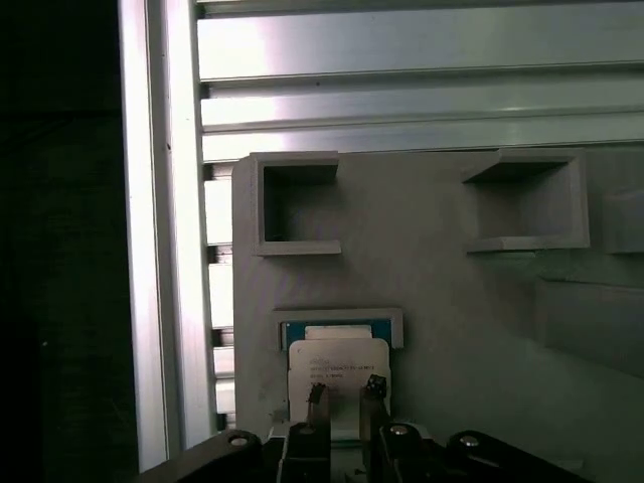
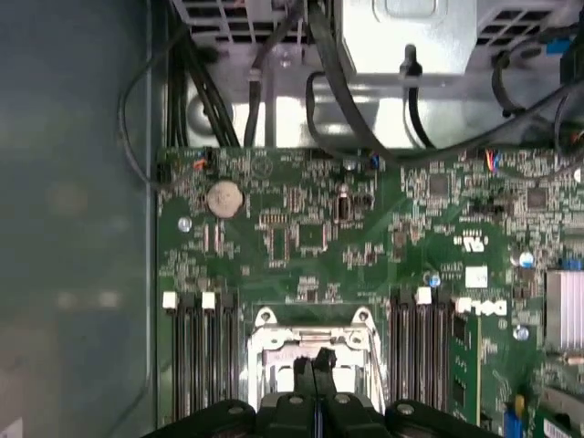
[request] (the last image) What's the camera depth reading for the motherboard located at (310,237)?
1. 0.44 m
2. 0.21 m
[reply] 2
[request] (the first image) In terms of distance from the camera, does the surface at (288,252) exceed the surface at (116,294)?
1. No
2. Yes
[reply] 1
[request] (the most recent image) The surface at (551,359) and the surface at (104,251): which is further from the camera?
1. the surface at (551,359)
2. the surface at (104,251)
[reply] 1
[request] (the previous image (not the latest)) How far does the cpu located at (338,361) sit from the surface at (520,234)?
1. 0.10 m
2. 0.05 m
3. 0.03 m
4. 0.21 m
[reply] 1
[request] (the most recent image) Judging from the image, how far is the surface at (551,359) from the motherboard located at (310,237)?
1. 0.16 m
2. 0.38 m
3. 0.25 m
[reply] 1
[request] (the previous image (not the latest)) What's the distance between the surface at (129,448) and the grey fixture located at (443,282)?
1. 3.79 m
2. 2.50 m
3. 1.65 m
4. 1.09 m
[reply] 4
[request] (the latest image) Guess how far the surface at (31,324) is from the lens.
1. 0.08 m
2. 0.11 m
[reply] 2
